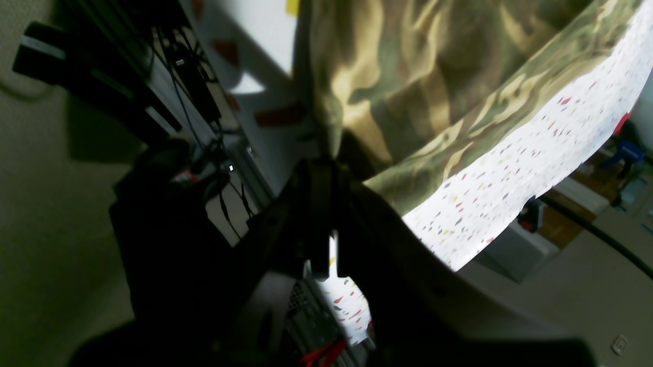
Estimate how far from the lens point (440,237) is. Answer: 366 mm
Give the depth of point (498,148) relative to the camera. Answer: 280 mm
distance camera point (524,260) Answer: 1581 mm
How far from the camera would you say point (264,96) is? Answer: 109 mm
